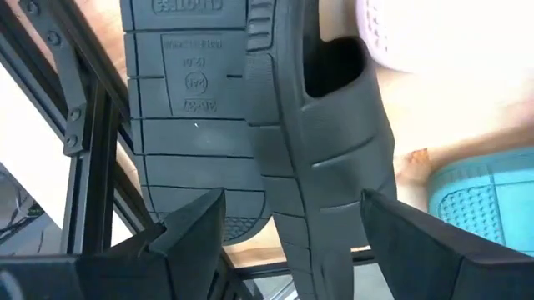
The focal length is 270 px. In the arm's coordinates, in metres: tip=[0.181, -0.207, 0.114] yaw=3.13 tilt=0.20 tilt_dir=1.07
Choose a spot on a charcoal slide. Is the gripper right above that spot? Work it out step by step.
Charcoal slide: at (321, 142)
Going straight down, the gripper lands at: (296, 104)
Error right in the picture ≈ 0.011 m
Error up in the picture ≈ 0.019 m (measured in the arm's xy plane; from this camera angle, the point appears below the landing spot)
Picture right, in the arm's axes = (cos(yaw), sin(yaw)) = (cos(3.13), sin(3.13)) = (-1.000, 0.012)
Picture up, in the arm's axes = (-sin(yaw), cos(yaw)) = (-0.012, -1.000)
Move = error right × picture right + error up × picture up = 0.011 × (-1.000, 0.012) + 0.019 × (-0.012, -1.000) = (-0.011, -0.019) m
New position = tip + move = (0.181, -0.207) + (-0.011, -0.019) = (0.170, -0.226) m
Distance to move = √((-0.011)² + (-0.019)²) = 0.022 m
Lined up (within 0.02 m)? 0.022 ≥ 0.02, so no
